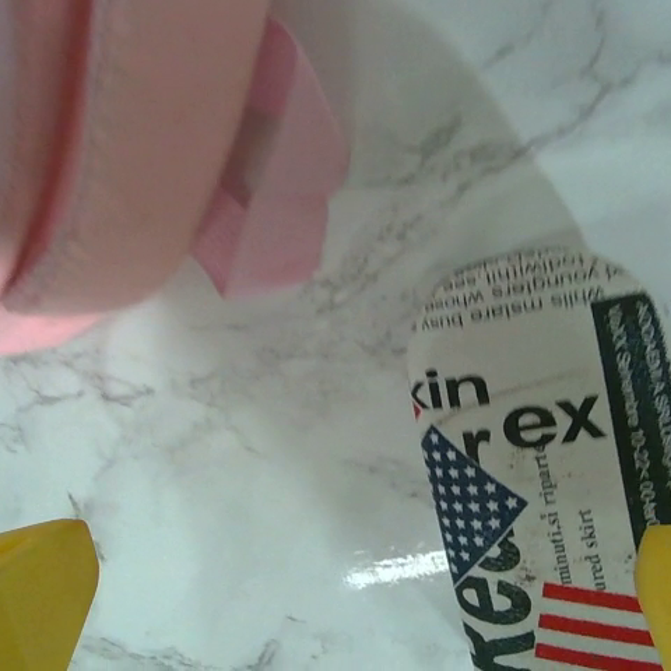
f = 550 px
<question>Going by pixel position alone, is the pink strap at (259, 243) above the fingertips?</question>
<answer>Yes.</answer>
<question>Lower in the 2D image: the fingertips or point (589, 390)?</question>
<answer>The fingertips.</answer>
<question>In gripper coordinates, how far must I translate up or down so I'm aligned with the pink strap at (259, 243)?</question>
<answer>Up 24mm.</answer>
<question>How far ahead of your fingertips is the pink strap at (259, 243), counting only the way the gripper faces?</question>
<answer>110mm.</answer>
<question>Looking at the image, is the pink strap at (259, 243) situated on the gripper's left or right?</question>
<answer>Left.</answer>
